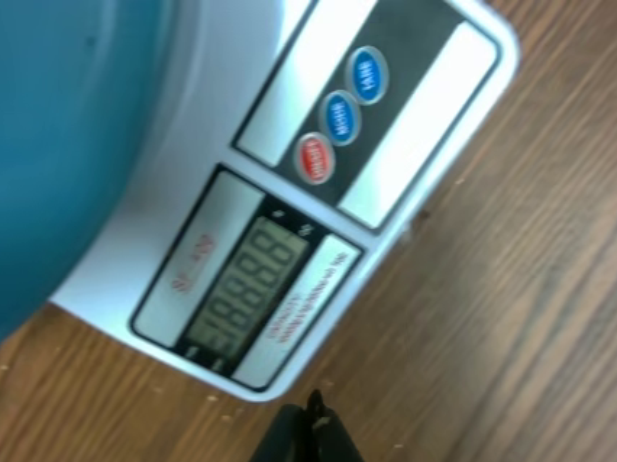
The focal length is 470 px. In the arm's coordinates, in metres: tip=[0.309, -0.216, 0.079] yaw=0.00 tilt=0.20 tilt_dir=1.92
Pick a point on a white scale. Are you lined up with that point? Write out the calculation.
White scale: pixel (329, 99)
Going straight down, the gripper lands at: (323, 304)
Offset right in the image ≈ 0.000 m
Offset up in the image ≈ 0.067 m
Image right, in the arm's axes = (cos(yaw), sin(yaw)) = (cos(0.00), sin(0.00)) = (1.000, 0.000)
Image up, in the arm's axes = (-sin(yaw), cos(yaw)) = (0.000, 1.000)
Move = offset right * image right + offset up * image up = 0.000 * (1.000, 0.000) + 0.067 * (0.000, 1.000) = (0.000, 0.067) m
New position = tip + move = (0.309, -0.216) + (0.000, 0.067) = (0.309, -0.149) m
Length of the move = sqrt(0.000^2 + 0.067^2) = 0.067 m
Lined up (within 0.02 m)? 0.067 >= 0.02, so no
